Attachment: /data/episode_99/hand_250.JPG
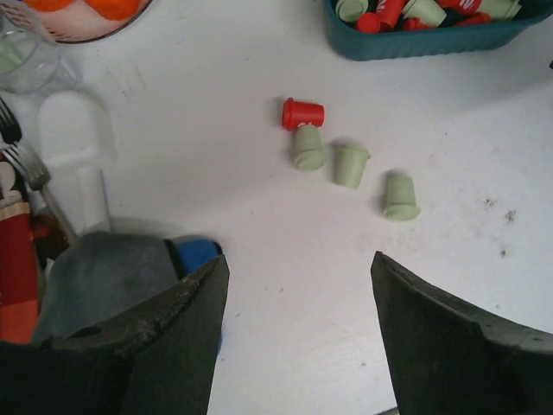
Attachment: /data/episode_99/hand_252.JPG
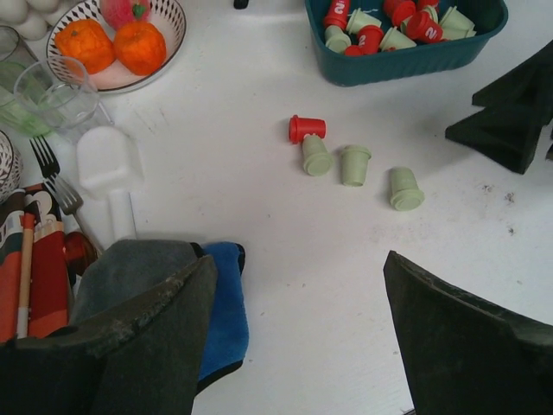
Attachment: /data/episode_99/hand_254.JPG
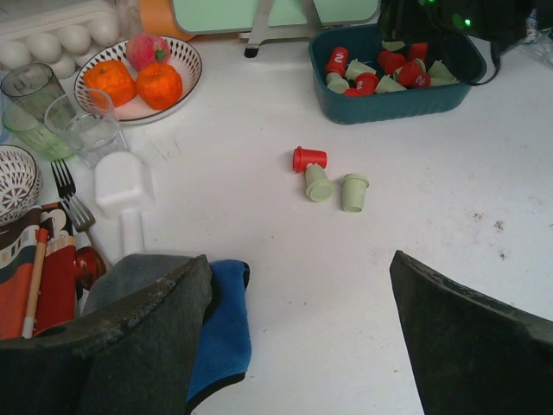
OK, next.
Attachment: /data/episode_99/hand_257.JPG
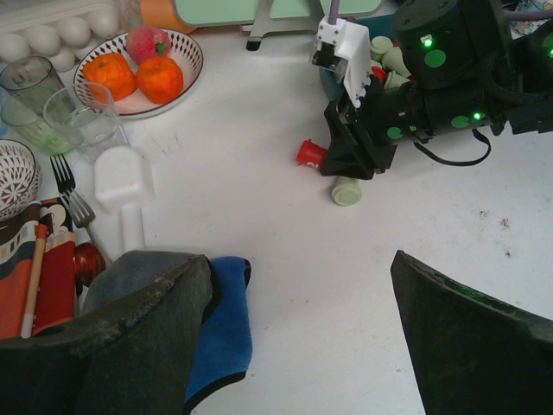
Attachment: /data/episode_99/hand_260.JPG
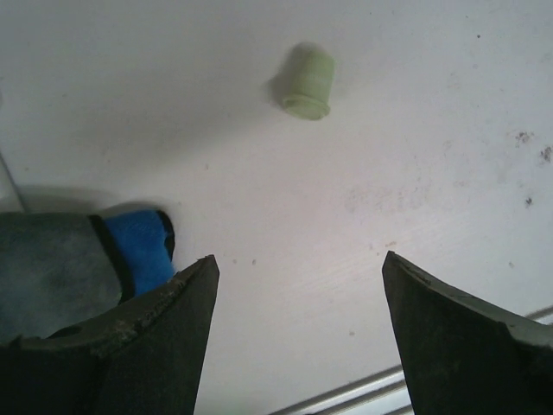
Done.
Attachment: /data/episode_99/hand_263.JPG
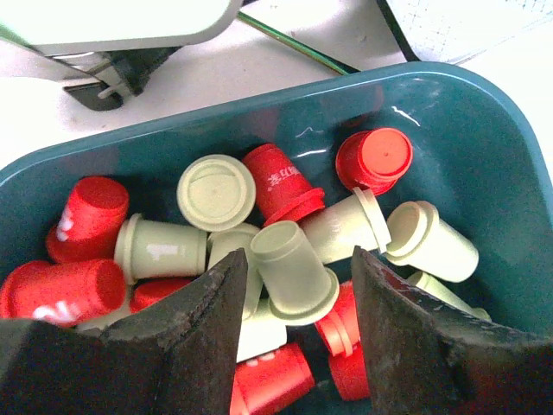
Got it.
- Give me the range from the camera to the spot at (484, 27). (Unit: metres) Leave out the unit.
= 0.153
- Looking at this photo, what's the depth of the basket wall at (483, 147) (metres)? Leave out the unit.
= 0.155
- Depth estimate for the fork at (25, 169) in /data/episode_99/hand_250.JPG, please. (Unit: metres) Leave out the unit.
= 0.389
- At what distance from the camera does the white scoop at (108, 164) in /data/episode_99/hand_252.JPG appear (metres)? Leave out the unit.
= 0.403
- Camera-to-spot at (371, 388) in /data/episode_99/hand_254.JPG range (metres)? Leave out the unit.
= 0.341
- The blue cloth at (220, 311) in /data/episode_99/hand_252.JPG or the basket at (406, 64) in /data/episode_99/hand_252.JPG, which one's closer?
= blue cloth
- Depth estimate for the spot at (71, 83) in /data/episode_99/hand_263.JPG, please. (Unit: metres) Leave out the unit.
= 0.179
